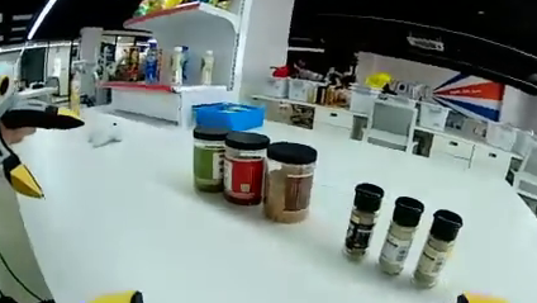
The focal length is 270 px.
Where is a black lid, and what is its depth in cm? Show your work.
Location: (285, 152)
Opposite edges: (267, 150), (316, 157)
Apparent span = √((316 - 267)² + (157 - 150)²) = 49 px
Actual span ≈ 8.1 cm
Distance from the camera = focal length · actual span / apparent span = 270 · 8.1 / 49 = 44.6 cm
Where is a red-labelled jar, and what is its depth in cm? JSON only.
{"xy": [246, 148], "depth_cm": 45.5}
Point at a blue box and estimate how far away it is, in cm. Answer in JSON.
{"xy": [232, 117], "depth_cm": 99.9}
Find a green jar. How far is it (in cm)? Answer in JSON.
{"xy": [209, 140], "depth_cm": 48.3}
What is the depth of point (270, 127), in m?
1.221
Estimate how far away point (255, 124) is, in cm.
116.1
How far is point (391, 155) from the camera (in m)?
1.028
